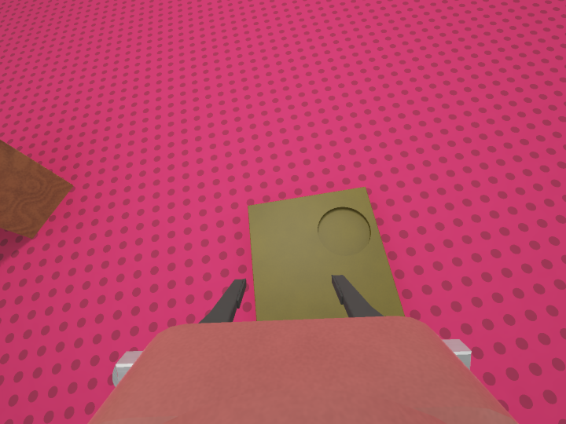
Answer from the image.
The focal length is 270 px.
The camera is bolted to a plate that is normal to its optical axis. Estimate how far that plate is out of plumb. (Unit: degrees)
64 degrees.
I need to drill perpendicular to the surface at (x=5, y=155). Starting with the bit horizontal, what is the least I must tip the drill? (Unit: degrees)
0 degrees.
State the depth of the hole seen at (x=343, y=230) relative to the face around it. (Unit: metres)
0.004 metres.
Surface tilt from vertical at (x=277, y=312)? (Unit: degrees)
90 degrees.
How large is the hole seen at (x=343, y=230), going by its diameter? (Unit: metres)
0.043 metres.
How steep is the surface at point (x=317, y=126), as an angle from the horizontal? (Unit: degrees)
0 degrees.
